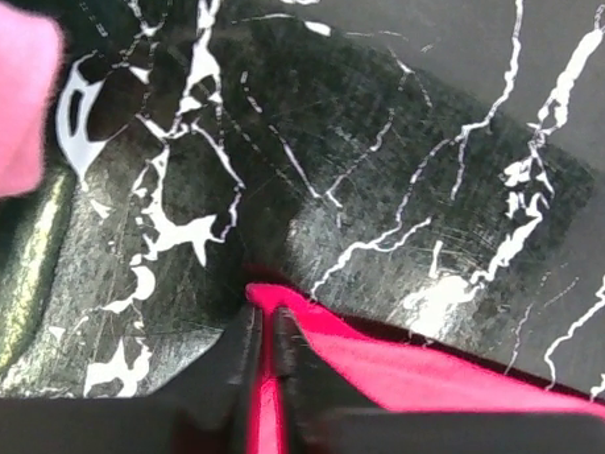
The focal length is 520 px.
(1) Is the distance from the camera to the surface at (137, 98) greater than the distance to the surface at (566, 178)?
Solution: No.
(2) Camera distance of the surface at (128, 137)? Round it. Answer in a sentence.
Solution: From the viewpoint of this photo, the surface at (128, 137) is 13 centimeters away.
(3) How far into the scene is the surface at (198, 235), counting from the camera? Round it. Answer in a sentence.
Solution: Along the camera's viewing axis, the surface at (198, 235) is 14 centimeters out.
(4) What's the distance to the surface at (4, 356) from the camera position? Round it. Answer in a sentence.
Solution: The surface at (4, 356) lies at roughly 14 centimeters from the camera.
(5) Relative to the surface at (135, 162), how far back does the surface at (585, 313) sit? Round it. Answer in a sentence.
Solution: The extra depth of the surface at (585, 313) over the surface at (135, 162) is 4 centimeters.
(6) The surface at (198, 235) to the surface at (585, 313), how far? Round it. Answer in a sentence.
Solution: A string stretched from the surface at (198, 235) to the surface at (585, 313) would measure 13 centimeters.
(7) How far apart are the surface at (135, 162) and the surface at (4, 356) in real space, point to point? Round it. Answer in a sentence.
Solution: The vector from the surface at (135, 162) to the surface at (4, 356) has a length of 7 centimeters.
